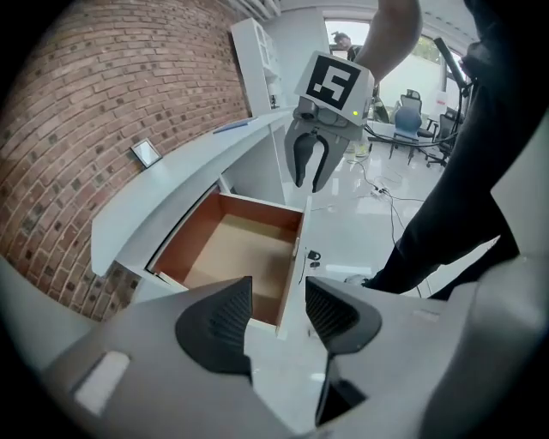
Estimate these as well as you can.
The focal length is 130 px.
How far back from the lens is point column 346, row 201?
About 106.3 centimeters
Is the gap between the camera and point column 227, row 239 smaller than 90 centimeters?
Yes
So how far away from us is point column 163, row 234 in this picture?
About 21.4 centimeters
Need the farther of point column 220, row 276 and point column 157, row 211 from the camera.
Point column 220, row 276
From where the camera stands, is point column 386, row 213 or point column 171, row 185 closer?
Point column 171, row 185
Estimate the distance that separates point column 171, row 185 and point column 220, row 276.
About 25.8 centimeters
